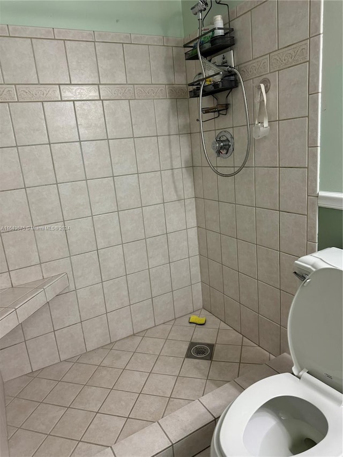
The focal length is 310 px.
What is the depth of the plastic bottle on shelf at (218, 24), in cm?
151.4
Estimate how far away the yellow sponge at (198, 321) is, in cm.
219.7
